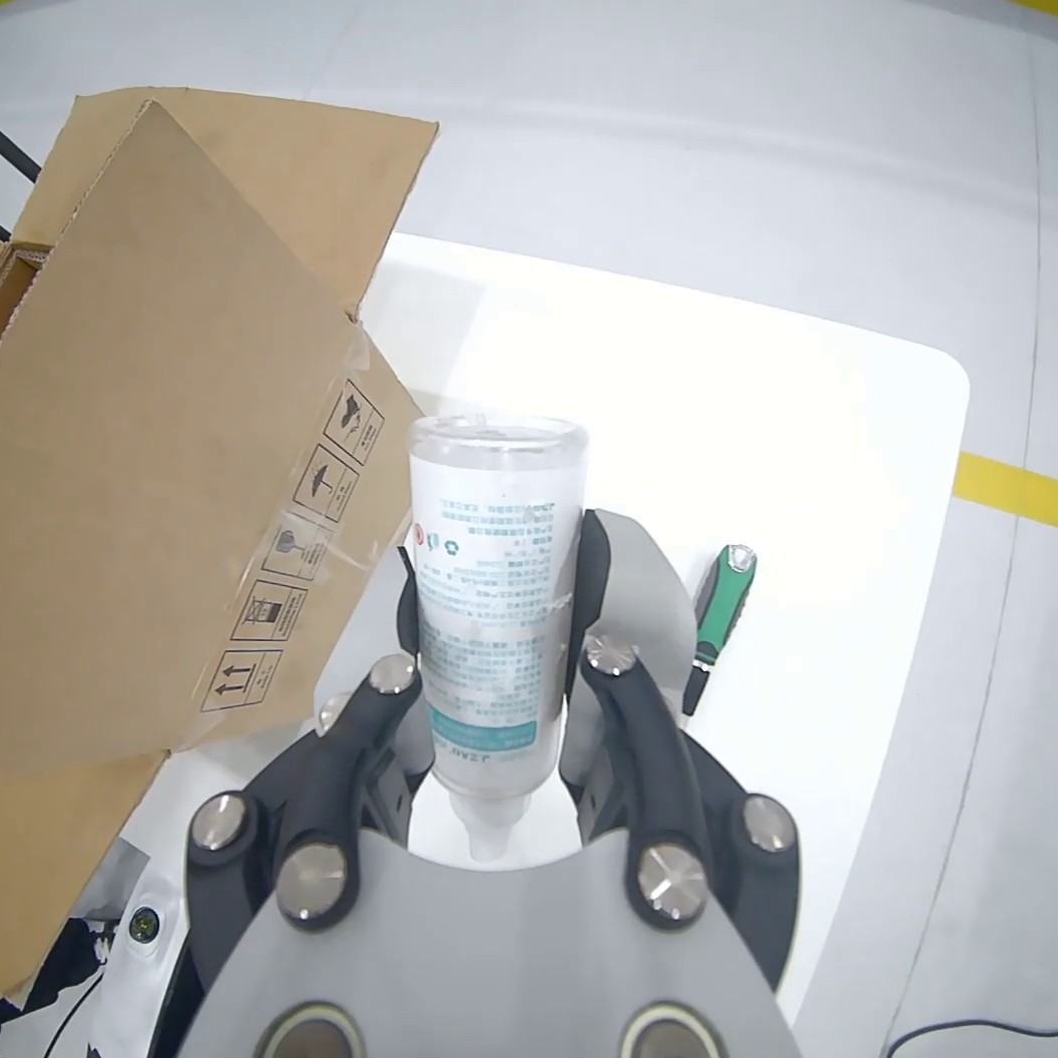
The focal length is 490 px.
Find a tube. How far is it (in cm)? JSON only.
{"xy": [496, 494], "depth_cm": 9.5}
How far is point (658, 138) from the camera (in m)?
1.18
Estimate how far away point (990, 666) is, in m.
0.83
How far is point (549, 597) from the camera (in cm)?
10.3
